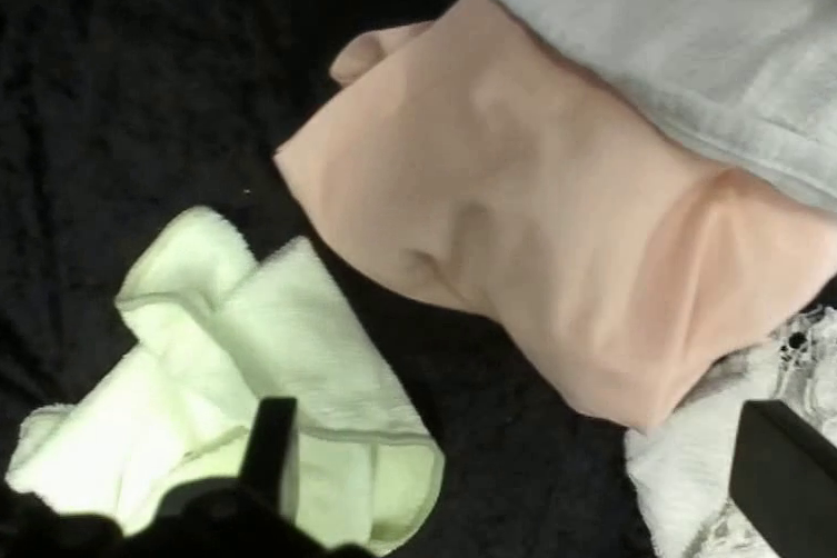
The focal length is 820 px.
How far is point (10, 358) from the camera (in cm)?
35.5
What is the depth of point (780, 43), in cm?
28.6
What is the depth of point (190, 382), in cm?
31.1
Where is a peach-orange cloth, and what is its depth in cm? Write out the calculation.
Position in the image: (492, 186)
Edges: (332, 73), (755, 343)
Apparent size = sqrt((755 - 332)**2 + (343 - 73)**2) = 502 px
Actual size ~ 19.4 cm
Depth = focal length * actual size / apparent size = 820 * 19.4 / 502 = 31.7 cm
